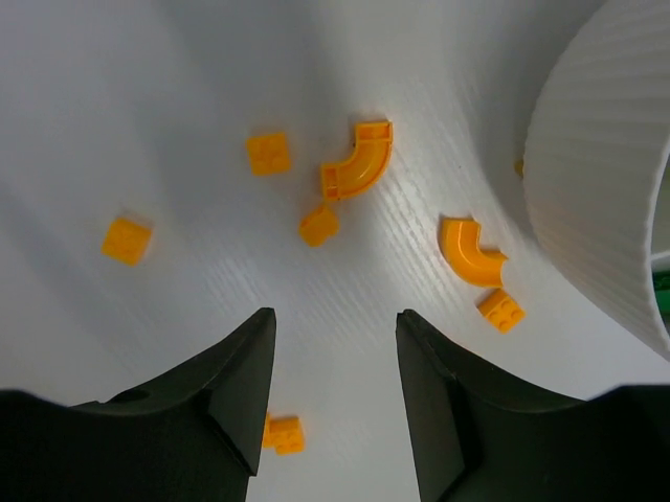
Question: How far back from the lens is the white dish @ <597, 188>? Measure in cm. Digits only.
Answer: 12.3

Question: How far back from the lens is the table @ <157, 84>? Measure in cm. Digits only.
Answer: 16.9

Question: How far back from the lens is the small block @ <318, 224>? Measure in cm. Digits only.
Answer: 18.3

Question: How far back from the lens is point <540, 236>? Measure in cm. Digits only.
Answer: 17.0

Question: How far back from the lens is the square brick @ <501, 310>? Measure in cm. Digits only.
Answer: 20.6

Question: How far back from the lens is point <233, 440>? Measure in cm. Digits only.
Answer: 8.8

